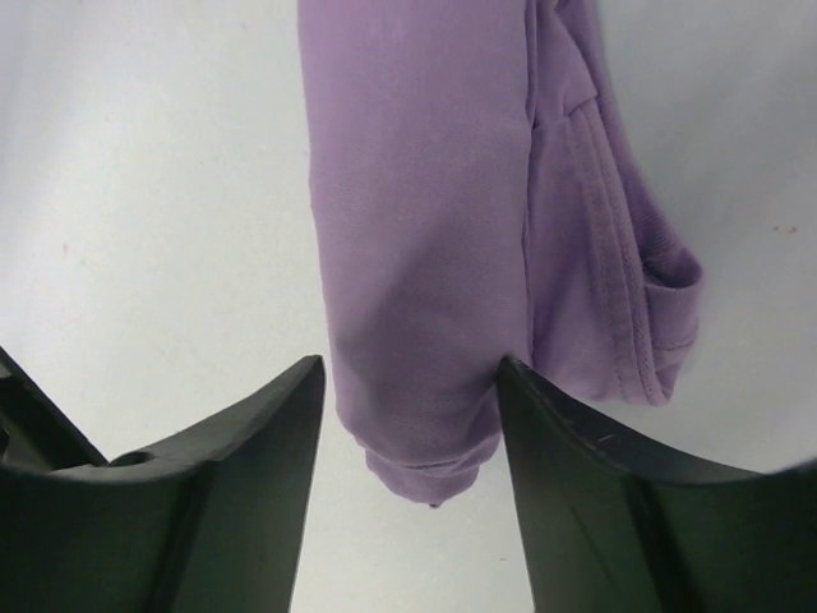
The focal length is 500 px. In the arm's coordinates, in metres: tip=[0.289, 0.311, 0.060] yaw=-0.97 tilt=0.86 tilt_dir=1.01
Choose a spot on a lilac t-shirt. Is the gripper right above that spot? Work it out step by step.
Lilac t-shirt: at (492, 226)
Where the gripper would land: (404, 359)
Offset right in the image ≈ 0.025 m
Offset up in the image ≈ 0.039 m
Image right, in the arm's axes = (cos(yaw), sin(yaw)) = (cos(-0.97), sin(-0.97)) = (0.565, -0.825)
Image up, in the arm's axes = (-sin(yaw), cos(yaw)) = (0.825, 0.565)
Move = offset right × image right + offset up × image up = 0.025 × (0.565, -0.825) + 0.039 × (0.825, 0.565) = (0.046, 0.001) m
Goal = tip + move = (0.289, 0.311) + (0.046, 0.001) = (0.335, 0.312) m
Distance to move = √(0.046² + 0.001²) = 0.046 m
Lined up (within 0.02 m)? 0.046 ≥ 0.02, so no
